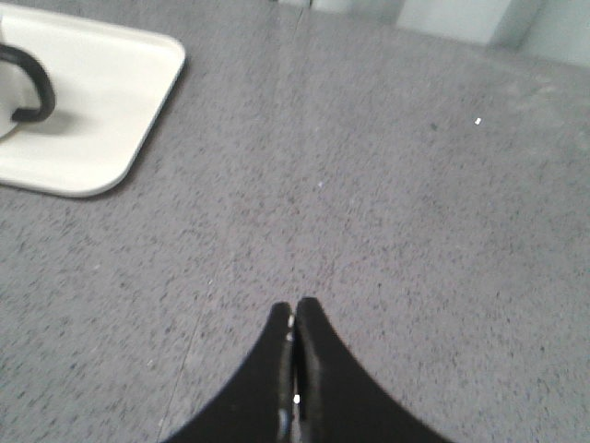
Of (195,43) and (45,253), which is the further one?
(195,43)

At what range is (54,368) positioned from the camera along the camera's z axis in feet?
0.872

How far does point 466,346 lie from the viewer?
0.311 m

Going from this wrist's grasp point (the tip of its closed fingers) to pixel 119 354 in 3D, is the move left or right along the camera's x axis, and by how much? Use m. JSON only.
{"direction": "left", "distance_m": 0.107}

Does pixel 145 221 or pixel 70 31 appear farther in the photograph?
pixel 70 31

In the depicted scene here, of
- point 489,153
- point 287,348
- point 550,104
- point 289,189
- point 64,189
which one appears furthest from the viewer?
point 550,104

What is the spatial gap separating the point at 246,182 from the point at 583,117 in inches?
15.69

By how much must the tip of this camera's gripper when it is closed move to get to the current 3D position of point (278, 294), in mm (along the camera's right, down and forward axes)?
(-12, 27, 201)

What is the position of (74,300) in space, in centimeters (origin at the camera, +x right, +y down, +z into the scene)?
(-14.0, 5.8, 29.4)

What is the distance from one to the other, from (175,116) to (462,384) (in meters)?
0.322

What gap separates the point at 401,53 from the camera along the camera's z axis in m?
0.553

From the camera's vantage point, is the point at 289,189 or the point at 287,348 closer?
the point at 287,348

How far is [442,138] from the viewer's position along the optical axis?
1.498 ft

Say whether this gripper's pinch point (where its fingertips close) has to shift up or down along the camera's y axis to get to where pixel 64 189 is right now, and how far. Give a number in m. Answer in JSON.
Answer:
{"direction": "up", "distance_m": 0.048}

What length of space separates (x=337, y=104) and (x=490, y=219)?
7.37 inches

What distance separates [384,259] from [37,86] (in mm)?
294

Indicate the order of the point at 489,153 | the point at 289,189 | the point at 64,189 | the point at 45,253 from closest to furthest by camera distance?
1. the point at 45,253
2. the point at 64,189
3. the point at 289,189
4. the point at 489,153

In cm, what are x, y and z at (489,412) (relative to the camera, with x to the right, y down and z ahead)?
(12.2, 12.4, 28.4)

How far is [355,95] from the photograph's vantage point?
48.6cm

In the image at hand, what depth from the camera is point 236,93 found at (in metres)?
0.459

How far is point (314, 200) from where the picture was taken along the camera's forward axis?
0.379 m

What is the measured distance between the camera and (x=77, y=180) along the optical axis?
0.356 metres

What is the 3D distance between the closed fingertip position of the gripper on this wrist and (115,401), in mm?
191

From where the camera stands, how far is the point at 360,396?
7.2cm

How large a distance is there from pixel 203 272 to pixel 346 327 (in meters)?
0.106

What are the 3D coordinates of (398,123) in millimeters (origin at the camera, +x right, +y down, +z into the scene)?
(109, -89, 464)

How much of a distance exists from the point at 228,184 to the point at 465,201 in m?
0.208
